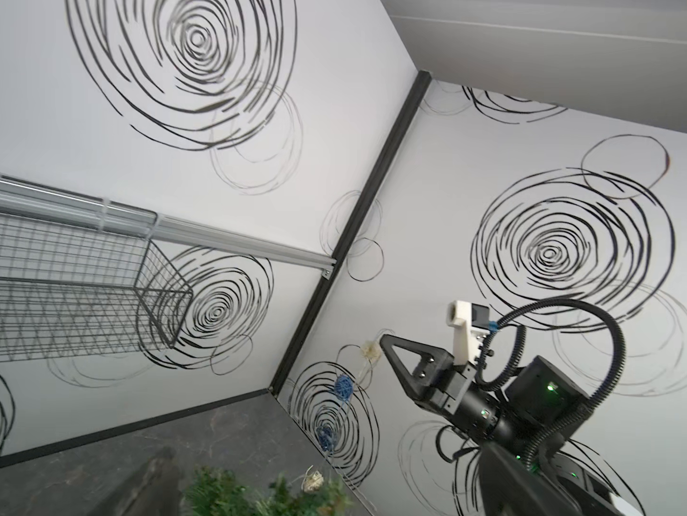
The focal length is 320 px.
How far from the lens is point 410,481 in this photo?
75.7 centimetres

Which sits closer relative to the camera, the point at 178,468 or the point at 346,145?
the point at 178,468

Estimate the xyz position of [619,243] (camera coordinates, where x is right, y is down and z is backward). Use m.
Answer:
(0.507, -0.023, -0.620)

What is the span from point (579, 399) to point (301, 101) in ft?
2.003

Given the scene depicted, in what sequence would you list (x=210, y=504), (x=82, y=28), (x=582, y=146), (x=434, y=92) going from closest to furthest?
1. (x=210, y=504)
2. (x=82, y=28)
3. (x=582, y=146)
4. (x=434, y=92)

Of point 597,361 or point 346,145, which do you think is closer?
point 597,361

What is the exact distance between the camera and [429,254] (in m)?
0.807

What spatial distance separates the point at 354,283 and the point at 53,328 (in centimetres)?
65.4

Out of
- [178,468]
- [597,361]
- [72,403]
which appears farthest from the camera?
[597,361]

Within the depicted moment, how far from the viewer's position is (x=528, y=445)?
364 millimetres

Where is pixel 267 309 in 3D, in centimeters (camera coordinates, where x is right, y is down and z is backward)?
(-20.5, 13.0, -83.6)

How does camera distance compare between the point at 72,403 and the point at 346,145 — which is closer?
the point at 72,403

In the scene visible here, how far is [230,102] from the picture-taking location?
0.531m

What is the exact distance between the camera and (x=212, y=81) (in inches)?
19.49

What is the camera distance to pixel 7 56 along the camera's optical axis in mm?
335

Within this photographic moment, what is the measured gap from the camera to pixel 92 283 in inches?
19.49

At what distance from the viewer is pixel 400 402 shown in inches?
31.37

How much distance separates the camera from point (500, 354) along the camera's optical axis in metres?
0.693

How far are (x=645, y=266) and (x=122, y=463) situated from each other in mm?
999

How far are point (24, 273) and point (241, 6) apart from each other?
47.5 centimetres

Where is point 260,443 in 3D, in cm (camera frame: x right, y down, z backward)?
(-20.5, 42.4, -75.5)

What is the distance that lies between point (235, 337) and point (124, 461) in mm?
313

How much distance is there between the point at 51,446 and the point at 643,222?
1126 millimetres
